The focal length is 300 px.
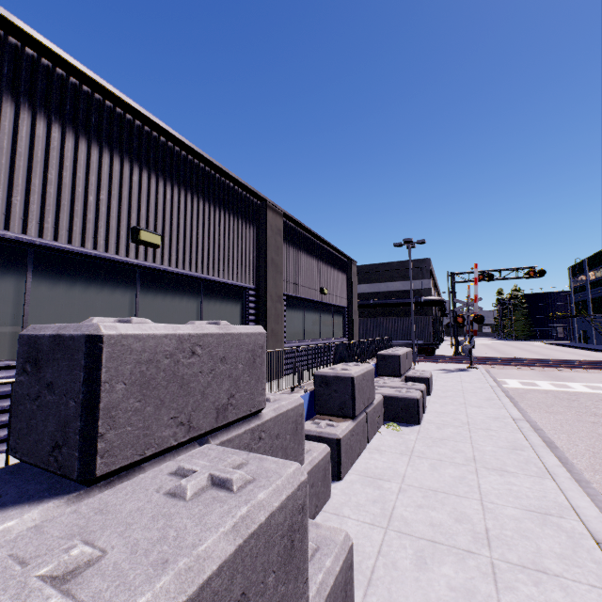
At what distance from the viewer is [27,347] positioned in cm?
217

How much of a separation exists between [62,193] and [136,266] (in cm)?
141

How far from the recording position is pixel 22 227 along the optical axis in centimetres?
371

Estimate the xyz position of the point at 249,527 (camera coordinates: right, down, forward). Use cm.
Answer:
(-26, 115, 153)

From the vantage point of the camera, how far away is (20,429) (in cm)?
212

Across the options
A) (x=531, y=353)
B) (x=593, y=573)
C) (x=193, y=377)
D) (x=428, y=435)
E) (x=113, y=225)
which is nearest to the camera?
(x=193, y=377)

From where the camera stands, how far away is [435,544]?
3.92 m

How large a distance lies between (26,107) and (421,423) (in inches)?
419

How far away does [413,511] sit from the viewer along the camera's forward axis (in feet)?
15.2

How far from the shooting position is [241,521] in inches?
60.2

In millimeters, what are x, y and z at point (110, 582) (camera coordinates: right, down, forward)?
(-717, 1061, 1134)

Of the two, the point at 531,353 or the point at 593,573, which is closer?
the point at 593,573

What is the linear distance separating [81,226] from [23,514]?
3.90 metres

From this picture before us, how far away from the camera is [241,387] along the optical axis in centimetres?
308

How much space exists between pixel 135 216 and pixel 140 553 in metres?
5.01

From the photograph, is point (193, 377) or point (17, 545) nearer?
point (17, 545)

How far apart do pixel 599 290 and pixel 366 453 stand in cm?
6296

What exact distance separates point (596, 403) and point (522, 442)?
27.4 feet

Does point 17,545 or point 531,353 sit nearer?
point 17,545

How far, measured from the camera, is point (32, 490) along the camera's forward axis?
5.91ft

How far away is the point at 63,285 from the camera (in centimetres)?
419

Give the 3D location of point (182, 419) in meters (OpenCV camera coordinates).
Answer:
(-0.94, 0.94, 2.40)

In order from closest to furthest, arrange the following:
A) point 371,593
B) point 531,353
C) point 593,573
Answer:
point 371,593 → point 593,573 → point 531,353
